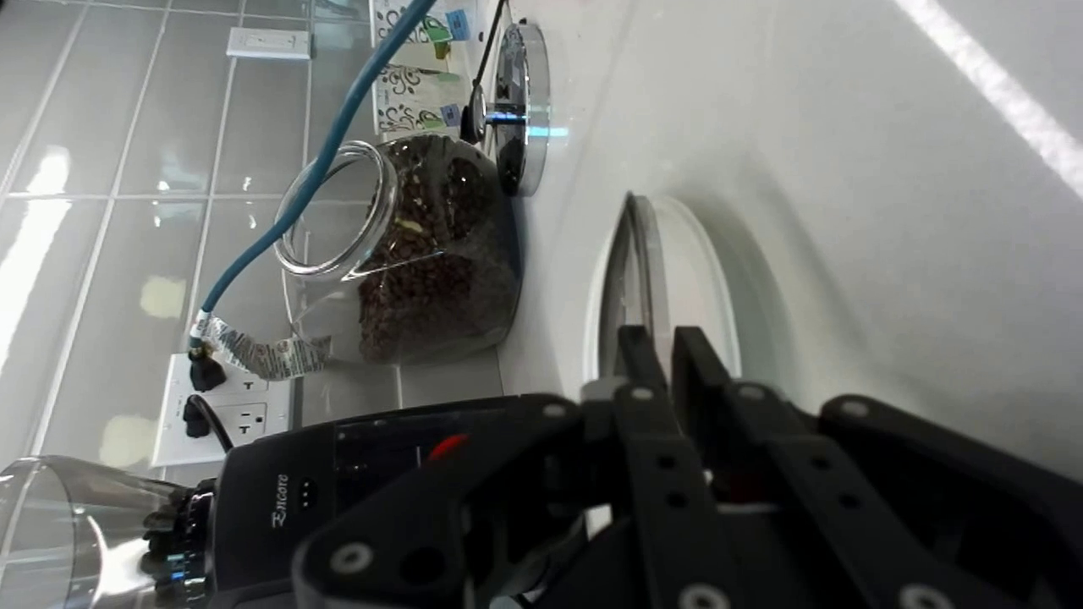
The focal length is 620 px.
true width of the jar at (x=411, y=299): 19.4 centimeters
